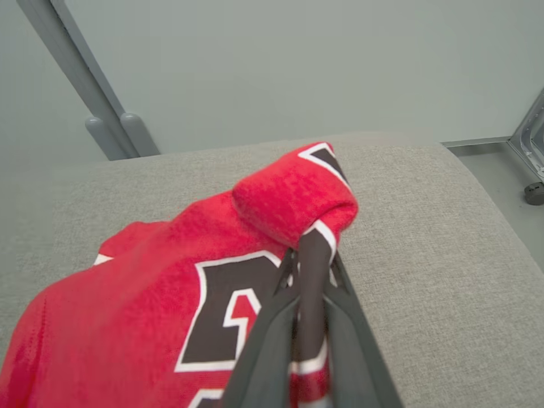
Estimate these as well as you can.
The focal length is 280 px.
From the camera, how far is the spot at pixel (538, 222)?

approx. 24.0 in

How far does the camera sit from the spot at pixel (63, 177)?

approx. 12.2 in

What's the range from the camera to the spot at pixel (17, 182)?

approx. 12.3 in

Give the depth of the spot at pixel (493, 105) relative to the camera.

approx. 25.1 in

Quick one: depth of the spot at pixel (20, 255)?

approx. 9.4 in

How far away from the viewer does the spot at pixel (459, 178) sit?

approx. 11.0 in

